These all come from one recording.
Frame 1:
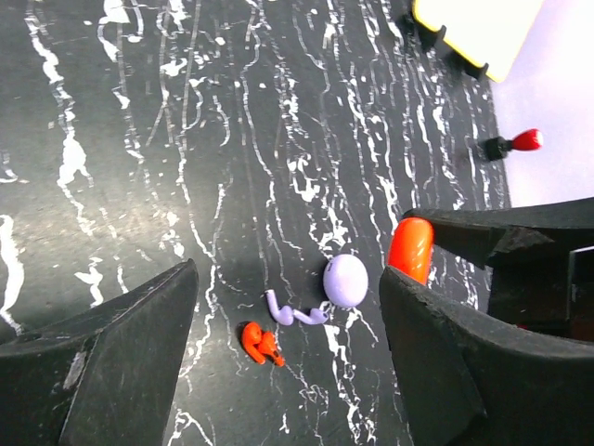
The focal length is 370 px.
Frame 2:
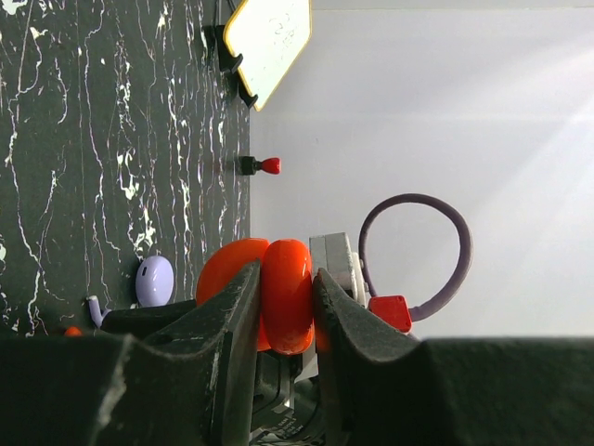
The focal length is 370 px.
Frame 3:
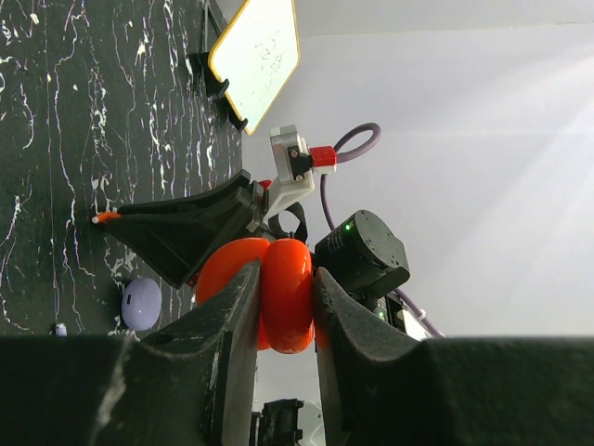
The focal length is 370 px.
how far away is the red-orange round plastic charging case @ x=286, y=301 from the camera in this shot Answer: 13.2 centimetres
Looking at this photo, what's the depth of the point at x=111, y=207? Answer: 31.7 centimetres
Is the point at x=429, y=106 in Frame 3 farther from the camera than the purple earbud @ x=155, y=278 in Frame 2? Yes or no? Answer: yes
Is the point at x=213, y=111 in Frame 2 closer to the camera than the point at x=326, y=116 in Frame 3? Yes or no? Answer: yes
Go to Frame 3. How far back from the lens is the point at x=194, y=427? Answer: 6.0 centimetres
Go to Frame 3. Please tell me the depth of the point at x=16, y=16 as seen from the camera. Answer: 22.2 centimetres
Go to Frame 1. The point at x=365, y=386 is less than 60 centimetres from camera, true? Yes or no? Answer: yes
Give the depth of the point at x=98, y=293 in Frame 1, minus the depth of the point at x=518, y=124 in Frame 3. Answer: -58.9 centimetres
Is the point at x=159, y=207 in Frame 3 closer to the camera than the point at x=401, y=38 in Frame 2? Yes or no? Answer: yes
